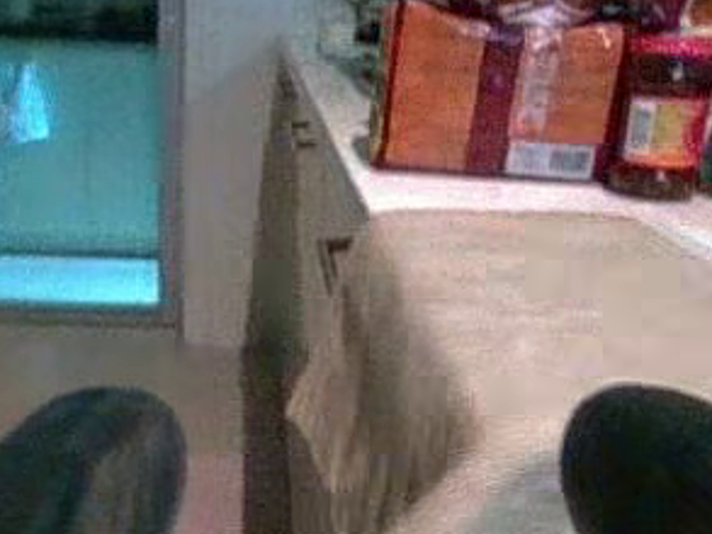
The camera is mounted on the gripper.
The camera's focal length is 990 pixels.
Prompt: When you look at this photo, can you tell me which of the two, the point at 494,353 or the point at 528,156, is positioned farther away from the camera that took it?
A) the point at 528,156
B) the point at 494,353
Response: A)

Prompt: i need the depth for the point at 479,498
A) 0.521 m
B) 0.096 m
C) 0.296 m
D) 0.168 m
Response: C)

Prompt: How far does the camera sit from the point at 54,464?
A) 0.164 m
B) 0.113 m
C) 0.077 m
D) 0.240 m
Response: C)

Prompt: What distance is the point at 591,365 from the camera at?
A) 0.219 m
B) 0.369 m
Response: B)

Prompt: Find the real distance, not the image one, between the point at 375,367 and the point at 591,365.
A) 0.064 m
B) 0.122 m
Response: B)

